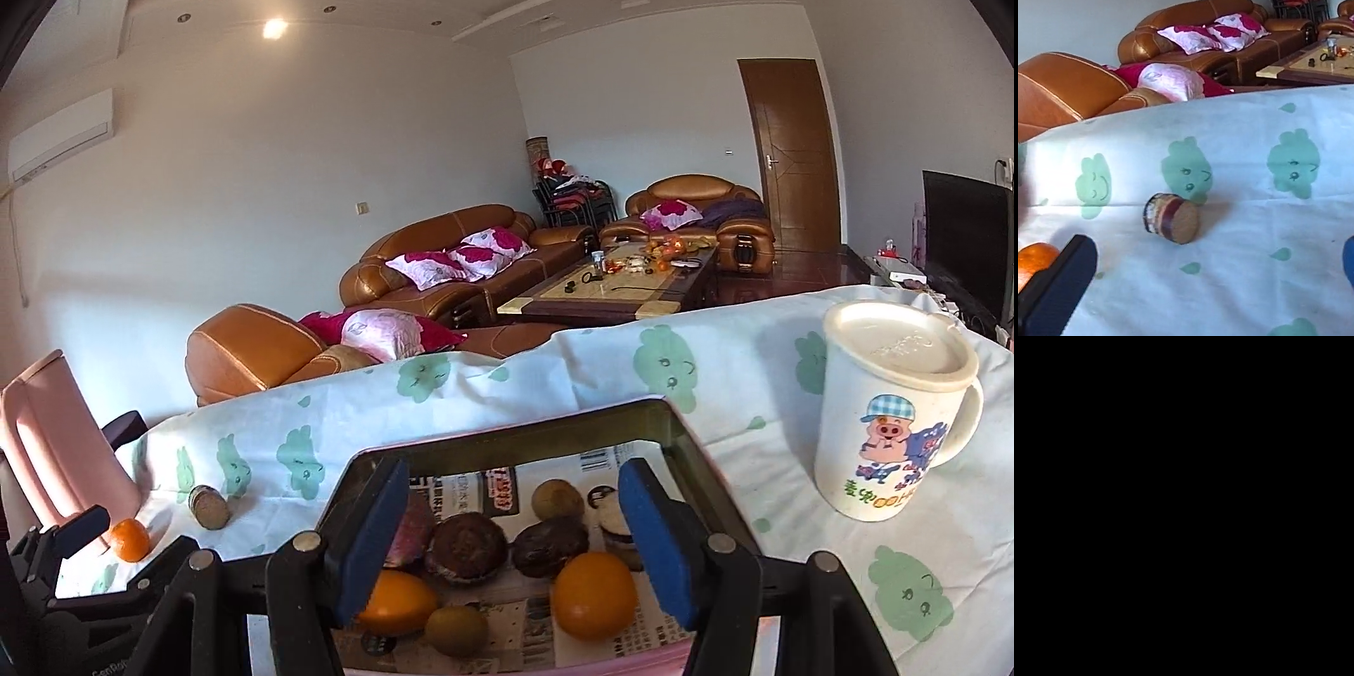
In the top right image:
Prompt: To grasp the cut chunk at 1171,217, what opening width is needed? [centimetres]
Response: approximately 4 cm

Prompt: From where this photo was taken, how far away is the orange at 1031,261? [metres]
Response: approximately 0.17 m

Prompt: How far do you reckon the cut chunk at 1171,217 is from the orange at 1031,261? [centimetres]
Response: approximately 11 cm

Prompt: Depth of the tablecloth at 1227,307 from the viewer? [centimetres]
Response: approximately 17 cm

